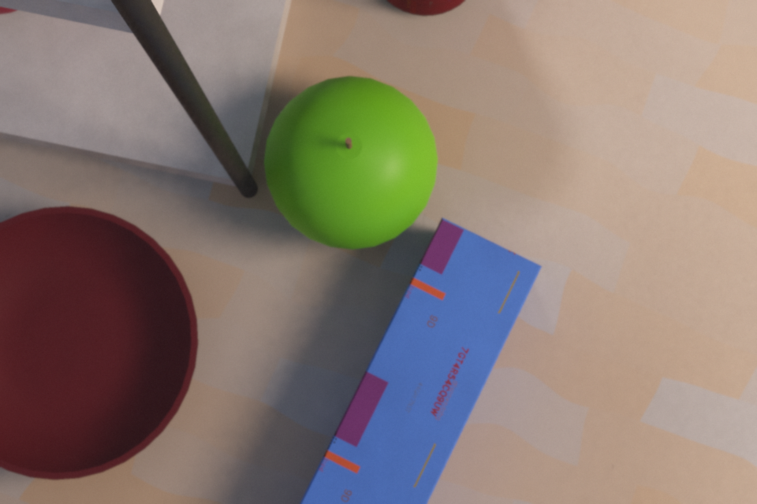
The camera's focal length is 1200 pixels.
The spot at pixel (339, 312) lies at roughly 543 mm from the camera.
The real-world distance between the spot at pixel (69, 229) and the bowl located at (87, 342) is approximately 51 mm.
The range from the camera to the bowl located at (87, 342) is 537 mm.
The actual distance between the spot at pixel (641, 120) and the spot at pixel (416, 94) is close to 105 mm.
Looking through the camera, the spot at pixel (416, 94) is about 555 mm away.
